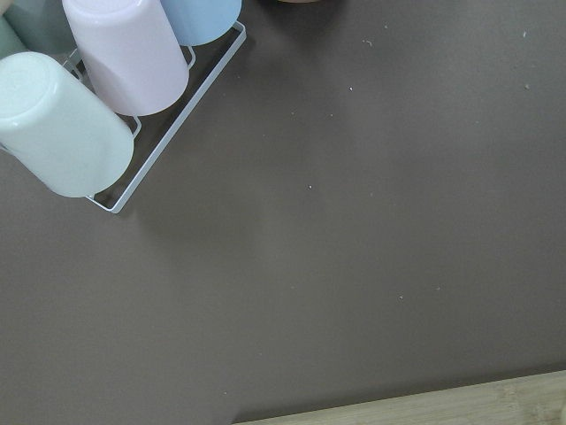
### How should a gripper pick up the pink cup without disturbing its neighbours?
Grip it gently around its sides and lift it straight up off the rack before moving it away.

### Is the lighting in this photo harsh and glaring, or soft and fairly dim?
Soft and fairly dim

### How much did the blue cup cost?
Can't tell from the photo

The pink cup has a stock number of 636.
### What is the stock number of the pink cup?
The pink cup's stock number is 636.

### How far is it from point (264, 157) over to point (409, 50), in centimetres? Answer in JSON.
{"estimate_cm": 18.7}

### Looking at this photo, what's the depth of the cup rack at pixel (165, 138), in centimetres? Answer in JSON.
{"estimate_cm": 39.5}

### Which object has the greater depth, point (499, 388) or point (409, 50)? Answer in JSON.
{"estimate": "point (409, 50)"}

